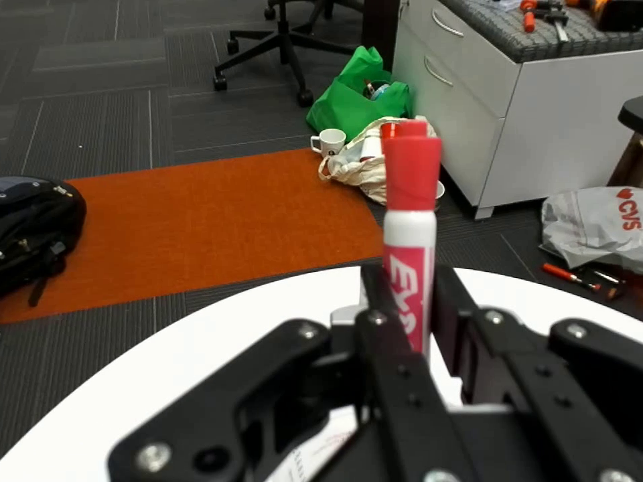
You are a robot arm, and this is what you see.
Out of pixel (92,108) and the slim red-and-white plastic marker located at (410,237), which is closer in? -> The slim red-and-white plastic marker located at (410,237).
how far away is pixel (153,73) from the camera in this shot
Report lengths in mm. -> 2224 mm.
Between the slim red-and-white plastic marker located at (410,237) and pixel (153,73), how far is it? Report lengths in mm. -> 2342 mm.
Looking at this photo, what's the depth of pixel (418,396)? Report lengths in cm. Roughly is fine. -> 9 cm.
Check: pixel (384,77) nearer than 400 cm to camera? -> Yep.
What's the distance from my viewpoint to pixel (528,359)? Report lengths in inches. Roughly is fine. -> 4 in.
